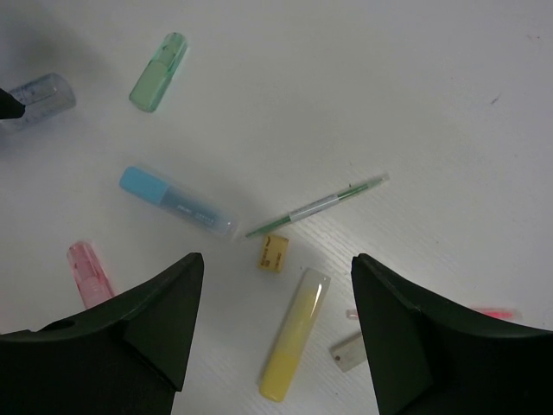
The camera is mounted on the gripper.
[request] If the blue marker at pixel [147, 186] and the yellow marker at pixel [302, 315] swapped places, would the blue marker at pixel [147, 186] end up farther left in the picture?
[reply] no
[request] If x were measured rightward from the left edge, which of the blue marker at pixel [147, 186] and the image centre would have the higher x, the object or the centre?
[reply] the centre
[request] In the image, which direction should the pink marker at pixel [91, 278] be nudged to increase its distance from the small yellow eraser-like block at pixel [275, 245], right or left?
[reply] left
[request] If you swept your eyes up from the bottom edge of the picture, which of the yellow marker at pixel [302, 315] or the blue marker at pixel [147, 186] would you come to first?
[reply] the yellow marker
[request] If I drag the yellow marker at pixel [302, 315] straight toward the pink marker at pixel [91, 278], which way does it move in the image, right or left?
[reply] left
